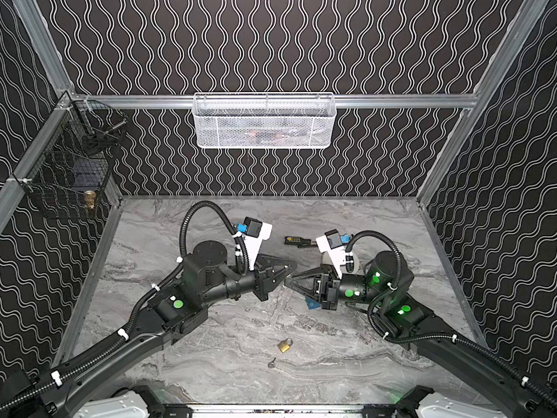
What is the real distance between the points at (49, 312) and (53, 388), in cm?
54.7
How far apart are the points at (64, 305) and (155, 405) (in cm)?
46.7
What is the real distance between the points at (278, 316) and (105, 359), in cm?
55.7
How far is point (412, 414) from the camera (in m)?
0.650
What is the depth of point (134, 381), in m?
0.823
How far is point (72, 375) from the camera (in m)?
0.424
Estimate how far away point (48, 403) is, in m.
0.402
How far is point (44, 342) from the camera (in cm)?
84.6
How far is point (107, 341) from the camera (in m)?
0.471
